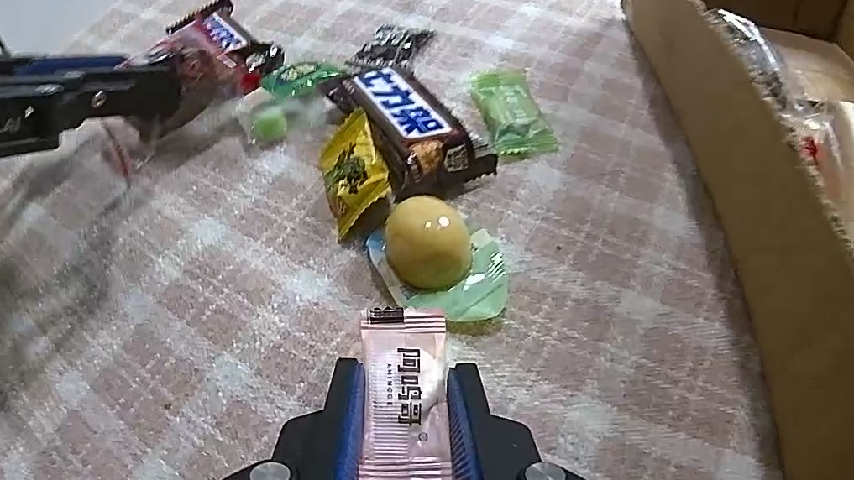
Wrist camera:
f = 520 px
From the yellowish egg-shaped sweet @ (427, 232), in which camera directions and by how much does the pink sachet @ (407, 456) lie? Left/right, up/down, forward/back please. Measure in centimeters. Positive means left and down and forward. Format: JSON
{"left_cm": 0.6, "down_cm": 5.2, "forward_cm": -3.9}

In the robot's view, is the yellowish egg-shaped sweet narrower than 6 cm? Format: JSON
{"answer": true}

